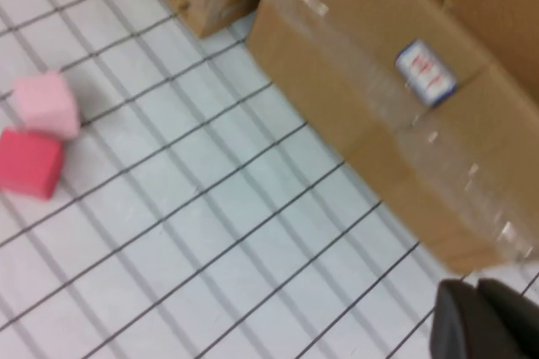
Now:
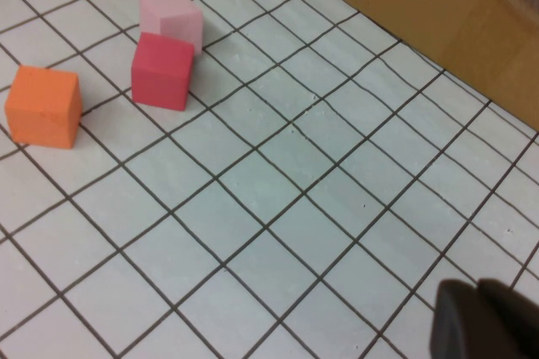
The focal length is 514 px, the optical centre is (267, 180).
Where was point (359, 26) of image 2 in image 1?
[267, 103]
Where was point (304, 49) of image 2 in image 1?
[199, 130]
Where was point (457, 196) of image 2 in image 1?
[313, 313]
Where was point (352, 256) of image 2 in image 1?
out of view
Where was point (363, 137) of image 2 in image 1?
[234, 240]
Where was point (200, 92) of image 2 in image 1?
[72, 177]
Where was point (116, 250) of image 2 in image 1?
out of view
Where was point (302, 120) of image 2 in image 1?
[175, 218]
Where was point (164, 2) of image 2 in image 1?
[38, 86]
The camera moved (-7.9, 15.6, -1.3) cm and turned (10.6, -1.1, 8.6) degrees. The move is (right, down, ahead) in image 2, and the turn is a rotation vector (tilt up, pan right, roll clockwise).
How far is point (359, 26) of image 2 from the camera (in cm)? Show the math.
Same point in image 1: (267, 103)
Lens distortion: small
Without the rotation = (267, 103) rotated by (-10.6, 1.1, -8.6) degrees = (273, 198)
Shift in y = 198 - 26 = 172 px
Pixels from centre = 198 - 180 = 18 px
Depth = (focal length * move down - pixels from centre * move ahead) / shift = (514 * 15.6 - 18 * (-1.3)) / 172 = (8018.4 - (-23.4)) / 172 = 8041.8 / 172 = 46.8 cm
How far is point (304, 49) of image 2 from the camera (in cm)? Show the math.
Same point in image 1: (199, 130)
Lens distortion: small
Without the rotation = (199, 130) rotated by (-10.6, 1.1, -8.6) degrees = (209, 235)
Shift in y = 235 - 49 = 186 px
Pixels from centre = 235 - 180 = 55 px
Depth = (focal length * move down - pixels from centre * move ahead) / shift = (514 * 15.6 - 55 * (-1.3)) / 186 = (8018.4 - (-71.5)) / 186 = 8089.9 / 186 = 43.5 cm
